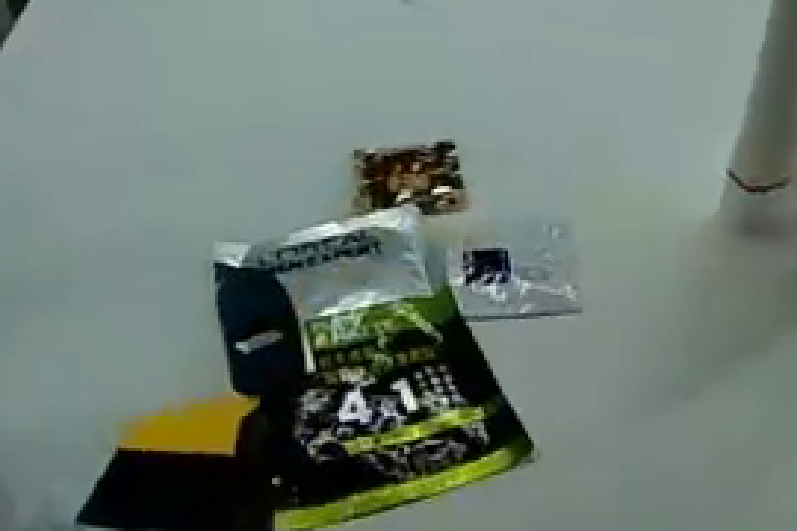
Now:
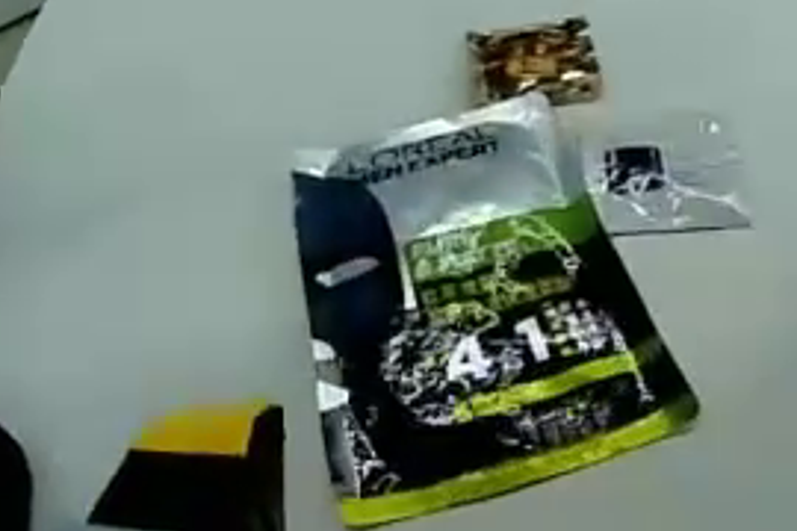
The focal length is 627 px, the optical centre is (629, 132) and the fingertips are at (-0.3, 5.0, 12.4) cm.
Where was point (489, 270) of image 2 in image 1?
[371, 342]
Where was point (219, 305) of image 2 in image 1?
[146, 366]
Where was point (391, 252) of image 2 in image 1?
[294, 327]
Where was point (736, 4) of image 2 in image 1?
[584, 126]
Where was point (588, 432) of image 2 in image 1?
[448, 464]
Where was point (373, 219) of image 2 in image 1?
[280, 301]
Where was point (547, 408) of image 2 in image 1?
[415, 447]
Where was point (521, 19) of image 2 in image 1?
[399, 139]
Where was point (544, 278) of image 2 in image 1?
[414, 349]
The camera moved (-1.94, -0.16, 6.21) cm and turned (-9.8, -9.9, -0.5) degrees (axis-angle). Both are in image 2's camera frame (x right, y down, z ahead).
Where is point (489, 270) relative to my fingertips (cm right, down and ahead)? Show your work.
Same point in image 1: (371, 342)
Lens distortion: too large to triangulate
Depth ≈ 21.6 cm
Right of the camera ≈ -5.0 cm
Down from the camera ≈ 4.9 cm
From the fingertips = (right, down, depth) − fingertips = (-5.0, 4.9, 21.6) − (-0.3, 5.0, 12.4) = (-4.7, -0.1, 9.2) cm
Between the fingers? no
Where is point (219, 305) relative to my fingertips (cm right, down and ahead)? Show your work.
Same point in image 1: (146, 366)
Lens distortion: too large to triangulate
Depth ≈ 19.7 cm
Right of the camera ≈ -15.8 cm
Down from the camera ≈ 6.7 cm
From the fingertips = (right, down, depth) − fingertips = (-15.8, 6.7, 19.7) − (-0.3, 5.0, 12.4) = (-15.5, 1.7, 7.3) cm
Between the fingers? no
